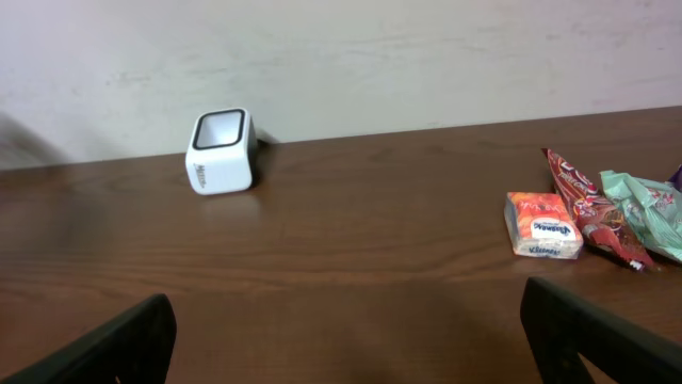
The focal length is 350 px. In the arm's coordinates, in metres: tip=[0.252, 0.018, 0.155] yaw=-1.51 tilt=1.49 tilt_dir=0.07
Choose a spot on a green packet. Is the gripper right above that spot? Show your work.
Green packet: at (647, 198)
Spot straight below the gripper: below the image
Gap right in the image ≈ 0.267 m
Gap up in the image ≈ 0.203 m
Image right, in the arm's axes = (cos(yaw), sin(yaw)) = (cos(-1.51), sin(-1.51)) = (0.061, -0.998)
Image up, in the arm's axes = (-sin(yaw), cos(yaw)) = (0.998, 0.061)
Move = gap right · image right + gap up · image up = 0.267 · (0.061, -0.998) + 0.203 · (0.998, 0.061) = (0.219, -0.254) m
Target = tip + move = (0.252, 0.018) + (0.219, -0.254) = (0.471, -0.236) m
Distance to move = √(0.219² + (-0.254)²) = 0.335 m
Lined up (within 0.02 m)? 0.335 ≥ 0.02, so no
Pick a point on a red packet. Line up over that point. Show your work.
Red packet: at (598, 218)
Spot straight below the gripper: below the image
Gap right in the image ≈ 0.233 m
Gap up in the image ≈ 0.208 m
Image right, in the arm's axes = (cos(yaw), sin(yaw)) = (cos(-1.51), sin(-1.51)) = (0.061, -0.998)
Image up, in the arm's axes = (-sin(yaw), cos(yaw)) = (0.998, 0.061)
Move = gap right · image right + gap up · image up = 0.233 · (0.061, -0.998) + 0.208 · (0.998, 0.061) = (0.222, -0.220) m
Target = tip + move = (0.252, 0.018) + (0.222, -0.220) = (0.474, -0.202) m
Distance to move = √(0.222² + (-0.220)²) = 0.313 m
Lined up before moving (within 0.02 m)? 0.313 ≥ 0.02, so no
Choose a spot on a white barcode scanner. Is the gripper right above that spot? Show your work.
White barcode scanner: at (224, 144)
Spot straight below the gripper: below the image
Gap right in the image ≈ -0.177 m
Gap up in the image ≈ 0.398 m
Image right, in the arm's axes = (cos(yaw), sin(yaw)) = (cos(-1.51), sin(-1.51)) = (0.061, -0.998)
Image up, in the arm's axes = (-sin(yaw), cos(yaw)) = (0.998, 0.061)
Move = gap right · image right + gap up · image up = -0.177 · (0.061, -0.998) + 0.398 · (0.998, 0.061) = (0.386, 0.201) m
Target = tip + move = (0.252, 0.018) + (0.386, 0.201) = (0.638, 0.219) m
Distance to move = √(0.386² + 0.201²) = 0.435 m
Lined up (within 0.02 m)? 0.435 ≥ 0.02, so no
